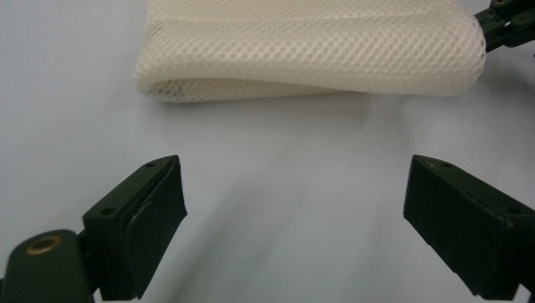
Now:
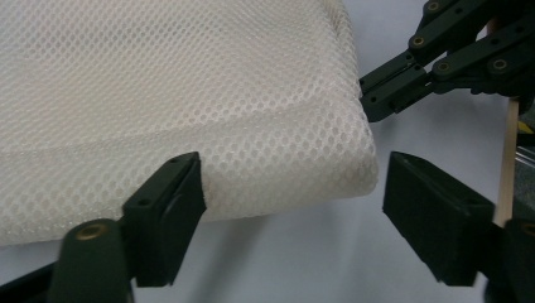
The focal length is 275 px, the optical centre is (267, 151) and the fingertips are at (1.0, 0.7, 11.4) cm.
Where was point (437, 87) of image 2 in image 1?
[511, 39]
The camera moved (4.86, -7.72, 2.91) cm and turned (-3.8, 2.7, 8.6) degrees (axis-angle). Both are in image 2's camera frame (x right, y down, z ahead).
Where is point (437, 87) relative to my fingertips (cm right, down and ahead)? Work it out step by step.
Same point in image 1: (511, 39)
Lens distortion: small
Corrected for the turn = (511, 39) rotated by (3.8, -2.7, -8.6) degrees = (476, -13)
Shift in y = -13 - 87 = -100 px
Pixels from centre = -13 - 151 = -164 px
Depth = (focal length * move down - pixels from centre * move ahead) / shift = (275 * (-7.72) - (-164) * 2.91) / (-100) = (-2123 - (-477.24)) / (-100) = -1645.76 / (-100) = 16.5 cm
Right of the camera = (x - centre x) * depth / focal length = (437 - 267) * 16.5 / 275 = 10.2 cm
Down from the camera = (y - centre y) * depth / focal length = (87 - 151) * 16.5 / 275 = -3.8 cm
From the fingertips = (right, down, depth) - fingertips = (10.2, -3.8, 16.5) - (1.0, 0.7, 11.4) = (9.2, -4.5, 5.1) cm
Between the fingers? no
